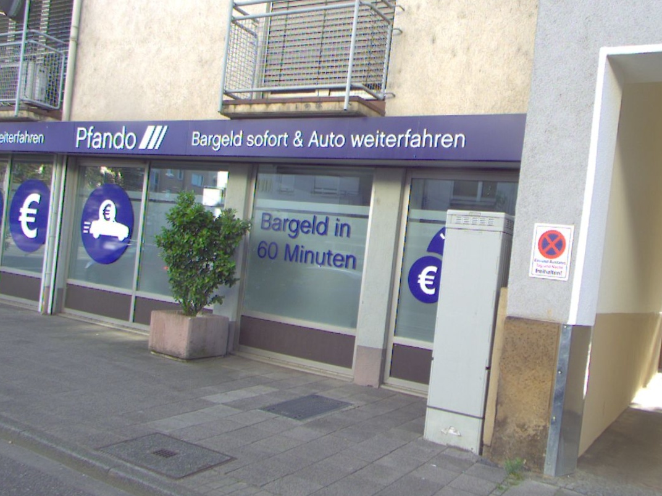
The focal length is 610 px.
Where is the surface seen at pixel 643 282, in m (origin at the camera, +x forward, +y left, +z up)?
(7.69, -4.13, -0.44)

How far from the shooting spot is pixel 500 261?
4.75 metres

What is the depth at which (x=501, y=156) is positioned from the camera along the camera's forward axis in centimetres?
571

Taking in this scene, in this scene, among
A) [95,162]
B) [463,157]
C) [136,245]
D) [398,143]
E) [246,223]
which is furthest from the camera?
[95,162]

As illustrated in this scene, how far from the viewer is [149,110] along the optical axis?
9.27 meters

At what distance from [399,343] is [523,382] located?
7.90 ft

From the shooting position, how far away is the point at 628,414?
23.5 feet

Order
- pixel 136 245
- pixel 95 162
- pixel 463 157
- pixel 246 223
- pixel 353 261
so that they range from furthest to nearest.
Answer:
pixel 95 162, pixel 136 245, pixel 246 223, pixel 353 261, pixel 463 157

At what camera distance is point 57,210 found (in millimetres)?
10167

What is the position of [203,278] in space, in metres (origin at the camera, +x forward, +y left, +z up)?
(7.68, 1.55, -0.38)

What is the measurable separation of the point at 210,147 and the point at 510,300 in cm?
461

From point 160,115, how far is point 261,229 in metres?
2.48

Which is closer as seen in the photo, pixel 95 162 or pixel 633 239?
pixel 633 239

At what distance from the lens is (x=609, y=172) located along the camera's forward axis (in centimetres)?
451

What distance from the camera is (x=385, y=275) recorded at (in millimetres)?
6866

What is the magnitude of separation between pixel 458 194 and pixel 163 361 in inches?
180

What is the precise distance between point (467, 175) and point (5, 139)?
7680 millimetres

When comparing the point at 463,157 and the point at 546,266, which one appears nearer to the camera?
the point at 546,266

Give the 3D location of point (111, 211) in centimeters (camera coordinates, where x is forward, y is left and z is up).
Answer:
(972, 331, 52)

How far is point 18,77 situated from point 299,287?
232 inches

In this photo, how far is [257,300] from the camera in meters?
8.25

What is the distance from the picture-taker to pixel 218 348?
7.64 metres

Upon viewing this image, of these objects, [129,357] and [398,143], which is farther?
[129,357]
